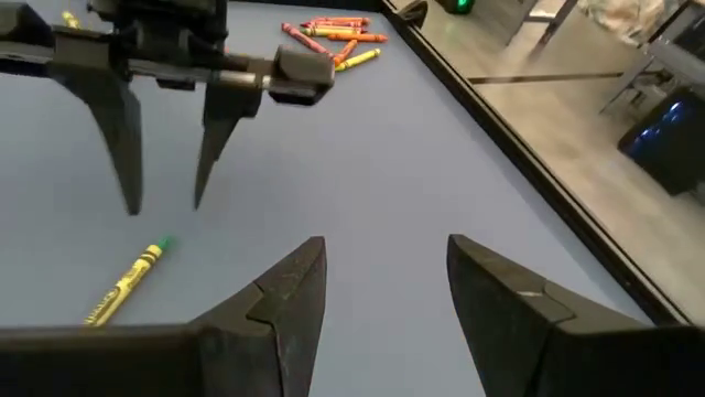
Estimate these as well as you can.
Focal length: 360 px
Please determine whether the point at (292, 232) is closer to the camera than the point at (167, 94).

yes

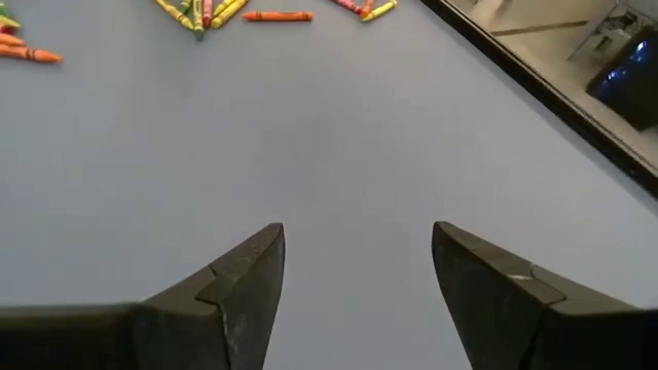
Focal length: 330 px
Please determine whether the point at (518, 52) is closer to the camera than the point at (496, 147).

no

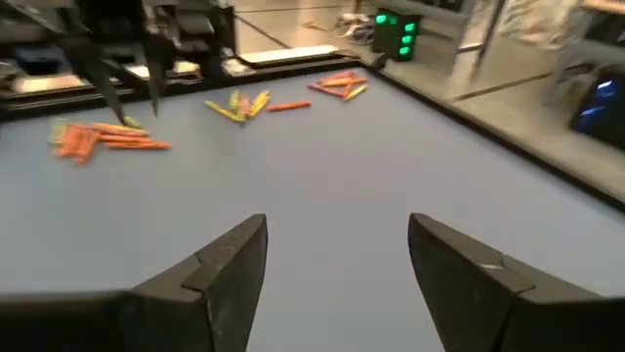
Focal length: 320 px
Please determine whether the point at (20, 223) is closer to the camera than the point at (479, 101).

yes

